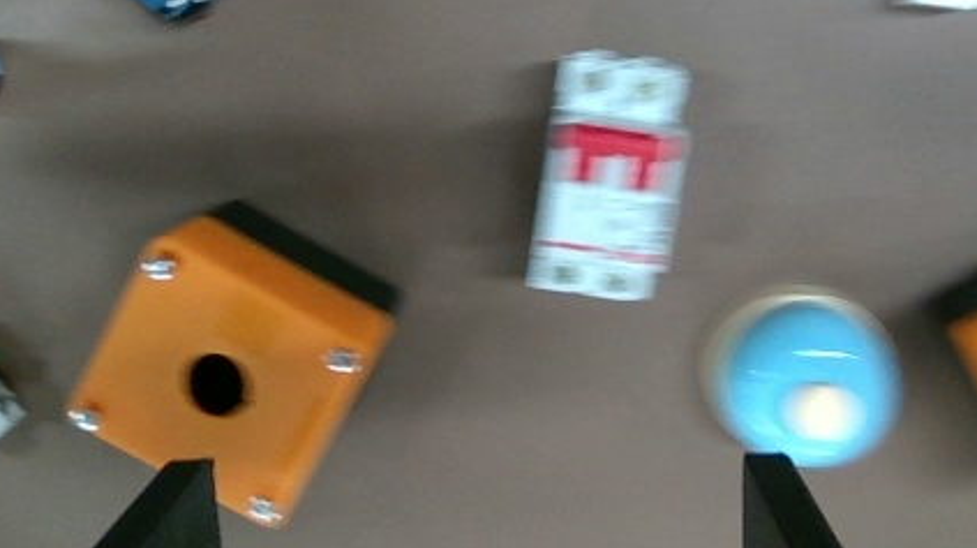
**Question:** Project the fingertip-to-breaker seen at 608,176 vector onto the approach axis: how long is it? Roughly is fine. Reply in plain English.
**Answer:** Something like 10 centimeters.

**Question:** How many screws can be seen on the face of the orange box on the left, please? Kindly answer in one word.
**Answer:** Four

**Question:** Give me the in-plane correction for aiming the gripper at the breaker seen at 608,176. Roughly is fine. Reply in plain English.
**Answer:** I'd say 3 centimeters to the right and 4 centimeters up.

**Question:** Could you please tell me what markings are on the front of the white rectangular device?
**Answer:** It has a bold red band with blocky shapes extending from it and a thin red line near the other end.

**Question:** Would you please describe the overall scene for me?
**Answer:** An orange box with a black base, a white device with red markings and a shiny blue dome with a pale rim are spread out on a grey-brown surface. Parts of a few other objects show at the edges of the photo, including another orange and black one on the right. Two dark gripper fingers reach in from the bottom.

